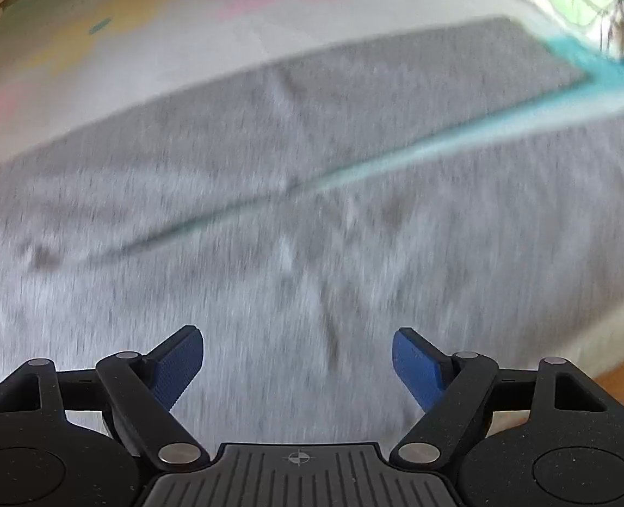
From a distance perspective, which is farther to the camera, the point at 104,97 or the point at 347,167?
the point at 104,97

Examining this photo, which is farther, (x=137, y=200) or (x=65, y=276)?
(x=137, y=200)

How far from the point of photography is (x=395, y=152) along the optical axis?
269 millimetres

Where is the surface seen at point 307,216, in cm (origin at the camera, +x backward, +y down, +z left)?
(-24.2, -2.2, 0.3)

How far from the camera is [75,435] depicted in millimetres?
56

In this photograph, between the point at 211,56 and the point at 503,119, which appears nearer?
the point at 503,119

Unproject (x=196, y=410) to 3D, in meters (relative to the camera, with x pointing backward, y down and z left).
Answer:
(-0.196, 0.084, 0.060)

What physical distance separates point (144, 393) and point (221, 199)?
0.208m

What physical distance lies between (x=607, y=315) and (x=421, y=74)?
9.29 inches

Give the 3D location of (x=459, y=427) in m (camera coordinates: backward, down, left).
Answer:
(-0.065, 0.032, -0.027)

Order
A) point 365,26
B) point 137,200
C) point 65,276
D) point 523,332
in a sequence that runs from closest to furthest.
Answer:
point 523,332 → point 65,276 → point 137,200 → point 365,26

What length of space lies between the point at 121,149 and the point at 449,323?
297mm

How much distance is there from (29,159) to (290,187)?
29.6cm

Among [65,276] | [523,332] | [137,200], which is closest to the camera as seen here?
[523,332]

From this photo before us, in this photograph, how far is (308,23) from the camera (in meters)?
0.399

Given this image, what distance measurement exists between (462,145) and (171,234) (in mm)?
207

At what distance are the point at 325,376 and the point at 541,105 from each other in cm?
27.0

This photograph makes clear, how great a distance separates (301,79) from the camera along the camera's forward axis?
32.5cm

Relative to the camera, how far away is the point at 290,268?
8.98 inches

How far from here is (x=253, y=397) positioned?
196mm

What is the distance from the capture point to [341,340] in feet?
0.670

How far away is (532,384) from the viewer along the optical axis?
3.19 inches

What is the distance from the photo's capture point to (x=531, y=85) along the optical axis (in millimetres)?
285
